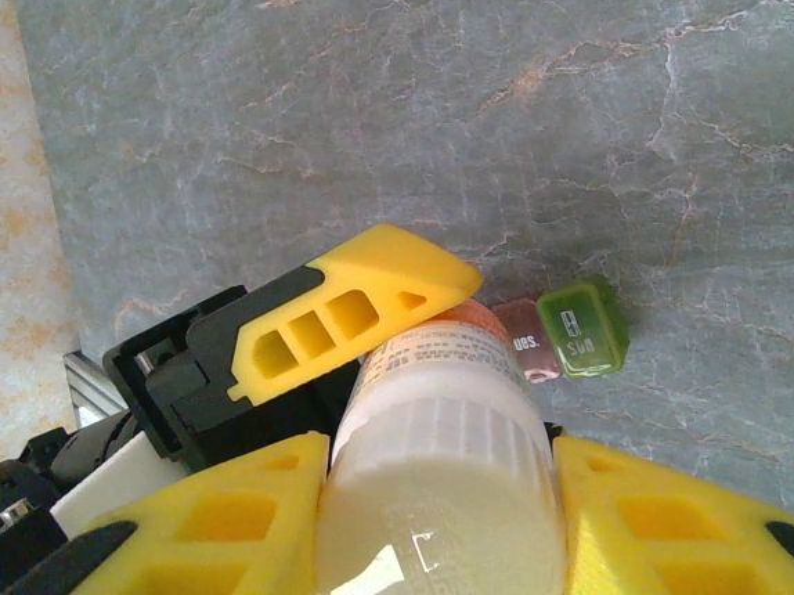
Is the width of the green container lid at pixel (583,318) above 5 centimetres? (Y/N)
N

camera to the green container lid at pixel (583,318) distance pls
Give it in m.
0.230

